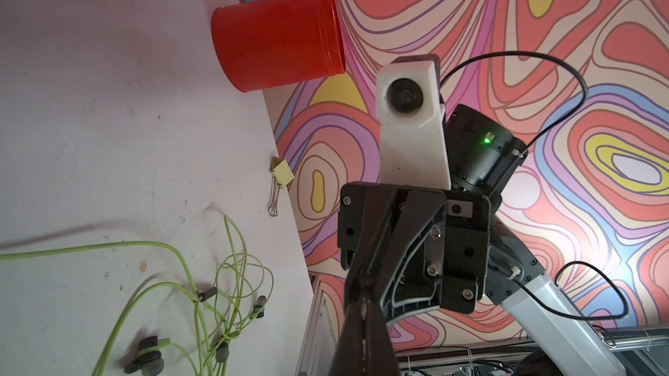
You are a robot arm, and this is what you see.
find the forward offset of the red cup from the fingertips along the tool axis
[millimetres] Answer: 303
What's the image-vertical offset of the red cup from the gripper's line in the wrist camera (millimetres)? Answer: up 75
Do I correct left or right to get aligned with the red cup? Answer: left
